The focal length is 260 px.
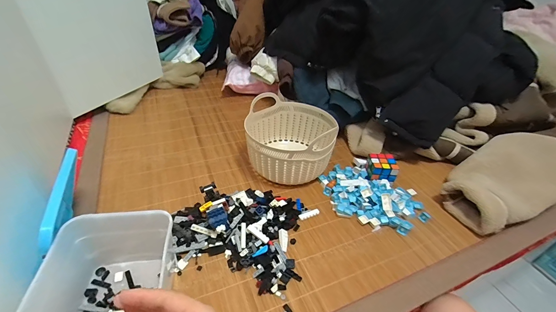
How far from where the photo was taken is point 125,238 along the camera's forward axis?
0.435 meters

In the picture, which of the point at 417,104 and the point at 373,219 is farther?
the point at 417,104

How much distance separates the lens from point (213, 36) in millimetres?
1111

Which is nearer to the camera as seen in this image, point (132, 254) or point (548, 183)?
point (132, 254)

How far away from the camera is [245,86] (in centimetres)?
98.1

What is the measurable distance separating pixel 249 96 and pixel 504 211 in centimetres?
81.8

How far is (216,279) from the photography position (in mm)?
460

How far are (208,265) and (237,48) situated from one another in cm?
76.1

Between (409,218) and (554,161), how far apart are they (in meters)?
0.459

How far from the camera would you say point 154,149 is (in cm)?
73.3

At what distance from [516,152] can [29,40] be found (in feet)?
4.064

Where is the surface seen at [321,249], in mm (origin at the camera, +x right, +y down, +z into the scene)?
(85, 183, 517)

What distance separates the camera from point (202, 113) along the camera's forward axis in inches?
35.14

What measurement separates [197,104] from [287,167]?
0.509 meters

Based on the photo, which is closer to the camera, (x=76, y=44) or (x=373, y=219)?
(x=373, y=219)

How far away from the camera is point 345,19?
0.642m

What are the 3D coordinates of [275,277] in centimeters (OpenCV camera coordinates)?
(-0.4, 21.1, 45.9)

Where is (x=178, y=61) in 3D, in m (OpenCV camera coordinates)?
(-0.391, -0.373, 1.041)

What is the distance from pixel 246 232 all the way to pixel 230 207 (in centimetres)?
6.4

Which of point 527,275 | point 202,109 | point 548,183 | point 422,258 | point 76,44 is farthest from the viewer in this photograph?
point 527,275

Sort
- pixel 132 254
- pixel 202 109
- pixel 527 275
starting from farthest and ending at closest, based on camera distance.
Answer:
1. pixel 527 275
2. pixel 202 109
3. pixel 132 254

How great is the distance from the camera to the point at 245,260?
1.558 feet

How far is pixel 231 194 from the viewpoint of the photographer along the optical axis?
608 millimetres
